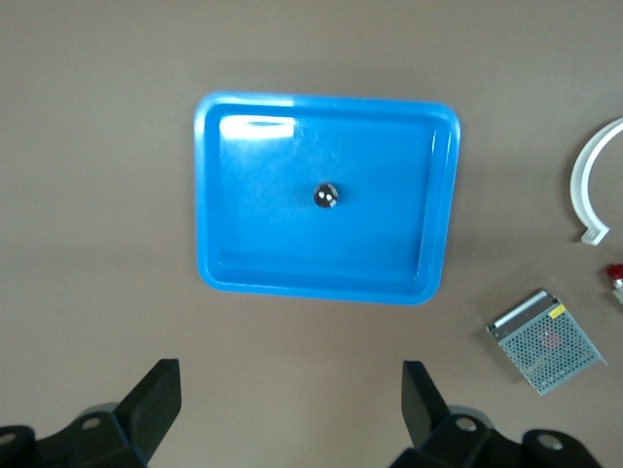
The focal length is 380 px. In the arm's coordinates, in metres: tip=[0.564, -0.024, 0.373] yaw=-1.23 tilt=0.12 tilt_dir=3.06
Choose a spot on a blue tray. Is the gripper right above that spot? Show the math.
Blue tray: at (269, 150)
Where the gripper would land: (320, 229)
Offset right in the picture ≈ -0.067 m
Offset up in the picture ≈ 0.110 m
Picture right, in the arm's axes = (cos(yaw), sin(yaw)) = (cos(-1.23), sin(-1.23)) = (0.334, -0.942)
Picture up, in the arm's axes = (-sin(yaw), cos(yaw)) = (0.942, 0.334)
Move = offset right · picture right + offset up · picture up = -0.067 · (0.334, -0.942) + 0.110 · (0.942, 0.334) = (0.081, 0.100) m
Goal = tip + move = (0.564, -0.024) + (0.081, 0.100) = (0.645, 0.076) m
Distance to move = √(0.081² + 0.100²) = 0.129 m
Lined up (within 0.02 m)? 0.129 ≥ 0.02, so no
